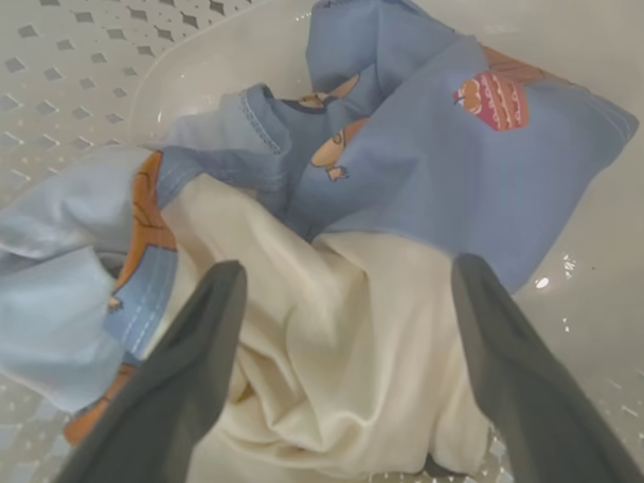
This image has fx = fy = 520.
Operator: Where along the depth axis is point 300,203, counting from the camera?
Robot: Around 186mm
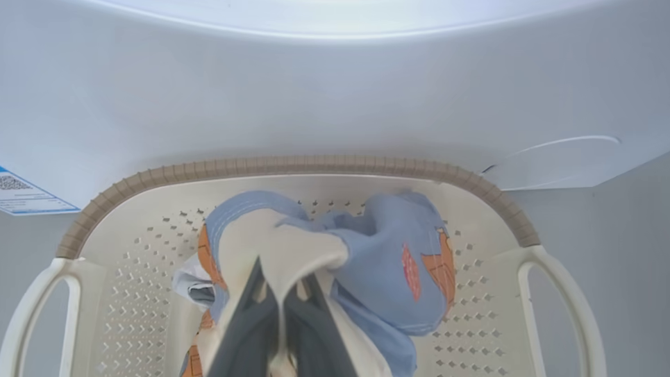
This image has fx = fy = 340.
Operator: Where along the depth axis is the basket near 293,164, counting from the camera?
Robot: Around 227mm
